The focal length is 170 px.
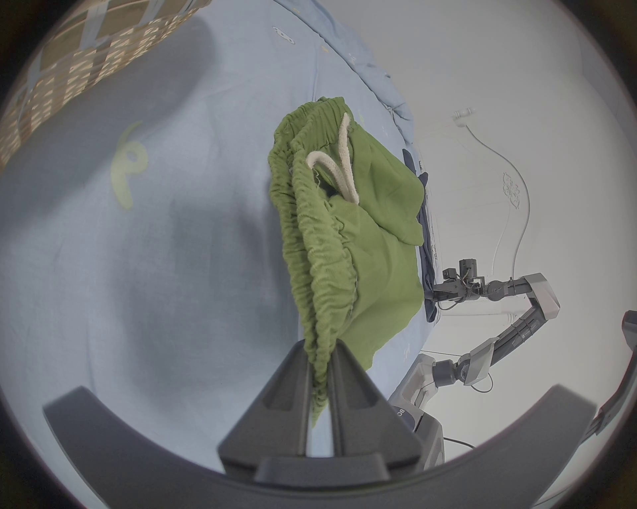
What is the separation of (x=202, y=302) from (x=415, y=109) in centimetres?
184.1

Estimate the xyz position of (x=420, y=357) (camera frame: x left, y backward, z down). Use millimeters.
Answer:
(-327, -459, 338)

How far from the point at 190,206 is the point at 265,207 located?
0.172 feet

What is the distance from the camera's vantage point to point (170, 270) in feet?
0.237

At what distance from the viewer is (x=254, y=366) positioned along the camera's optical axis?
9.9 centimetres

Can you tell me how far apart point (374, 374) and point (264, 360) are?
0.202m

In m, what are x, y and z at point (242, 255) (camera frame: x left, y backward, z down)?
(0.051, -0.105, 0.000)

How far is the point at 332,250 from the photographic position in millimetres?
92

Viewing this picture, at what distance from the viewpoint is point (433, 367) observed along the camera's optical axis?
1.353 feet

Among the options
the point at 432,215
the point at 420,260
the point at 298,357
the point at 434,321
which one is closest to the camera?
the point at 298,357

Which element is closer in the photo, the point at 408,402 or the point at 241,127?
the point at 241,127

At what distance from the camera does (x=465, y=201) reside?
2.649 feet

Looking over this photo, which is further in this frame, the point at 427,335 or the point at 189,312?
the point at 427,335

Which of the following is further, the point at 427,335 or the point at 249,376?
the point at 427,335

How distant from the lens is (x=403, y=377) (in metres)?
0.341

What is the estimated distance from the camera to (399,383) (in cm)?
31.5

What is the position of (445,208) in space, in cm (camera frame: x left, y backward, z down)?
(-77.0, -89.2, -28.5)

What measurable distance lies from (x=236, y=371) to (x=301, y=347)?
0.169ft

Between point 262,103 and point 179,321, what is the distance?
18.5 centimetres

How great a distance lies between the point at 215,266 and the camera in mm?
92

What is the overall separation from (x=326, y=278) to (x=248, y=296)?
0.055 metres

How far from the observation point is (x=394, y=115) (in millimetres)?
659

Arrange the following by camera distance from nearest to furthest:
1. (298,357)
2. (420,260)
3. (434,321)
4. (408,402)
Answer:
(298,357)
(408,402)
(420,260)
(434,321)
